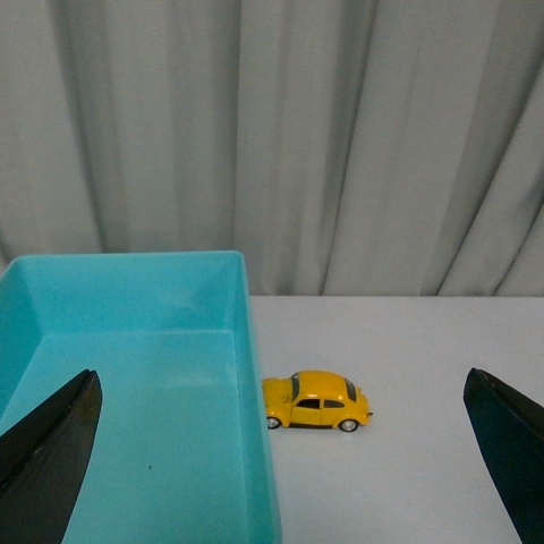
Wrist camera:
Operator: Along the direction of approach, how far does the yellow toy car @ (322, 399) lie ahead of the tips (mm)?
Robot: Looks like 208mm.
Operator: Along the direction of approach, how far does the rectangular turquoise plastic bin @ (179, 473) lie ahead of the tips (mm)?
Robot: Looks like 157mm.
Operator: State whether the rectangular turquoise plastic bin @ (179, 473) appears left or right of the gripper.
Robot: The answer is left.
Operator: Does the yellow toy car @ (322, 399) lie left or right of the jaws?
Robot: My answer: right.
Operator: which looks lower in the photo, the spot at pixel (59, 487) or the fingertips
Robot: The spot at pixel (59, 487) is lower in the photo.
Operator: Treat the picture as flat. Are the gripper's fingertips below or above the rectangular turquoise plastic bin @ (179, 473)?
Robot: In the picture, the gripper's fingertips are above the rectangular turquoise plastic bin @ (179, 473).
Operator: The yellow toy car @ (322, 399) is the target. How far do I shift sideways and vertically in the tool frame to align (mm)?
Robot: Move the gripper 66mm to the right and 215mm down.
